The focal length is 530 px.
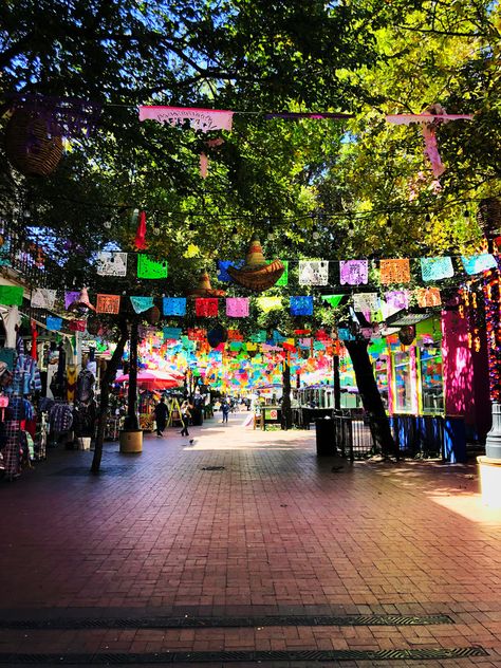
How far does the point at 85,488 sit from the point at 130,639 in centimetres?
688

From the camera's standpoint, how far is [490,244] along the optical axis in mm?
9102

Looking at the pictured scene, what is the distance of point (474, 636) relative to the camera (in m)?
4.11

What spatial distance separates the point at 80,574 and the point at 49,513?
3116mm

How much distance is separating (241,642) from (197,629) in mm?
432

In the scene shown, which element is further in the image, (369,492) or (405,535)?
(369,492)

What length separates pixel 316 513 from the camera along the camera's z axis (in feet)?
27.5

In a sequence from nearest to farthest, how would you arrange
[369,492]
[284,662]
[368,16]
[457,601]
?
[284,662], [457,601], [368,16], [369,492]

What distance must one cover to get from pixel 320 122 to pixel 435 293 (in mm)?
6119

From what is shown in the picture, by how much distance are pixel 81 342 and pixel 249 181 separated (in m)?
20.5

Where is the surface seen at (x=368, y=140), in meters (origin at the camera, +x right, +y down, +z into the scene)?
(2.00, -3.29, 9.03)

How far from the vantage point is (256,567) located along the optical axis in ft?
19.1

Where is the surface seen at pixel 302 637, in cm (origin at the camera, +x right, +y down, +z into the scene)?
(40, 235, 412)

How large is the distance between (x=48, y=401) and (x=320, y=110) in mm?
13130

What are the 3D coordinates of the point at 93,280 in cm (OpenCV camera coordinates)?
(-434, -148, 1473)

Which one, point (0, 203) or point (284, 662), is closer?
point (284, 662)

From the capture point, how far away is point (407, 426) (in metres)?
16.3

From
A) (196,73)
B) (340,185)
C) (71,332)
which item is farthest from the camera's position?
(71,332)

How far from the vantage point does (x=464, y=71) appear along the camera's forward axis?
25.3ft

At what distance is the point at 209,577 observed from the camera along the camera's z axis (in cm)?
550

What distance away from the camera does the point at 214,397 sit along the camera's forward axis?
66625mm

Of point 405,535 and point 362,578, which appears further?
point 405,535

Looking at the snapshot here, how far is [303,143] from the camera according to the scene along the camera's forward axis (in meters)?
8.91
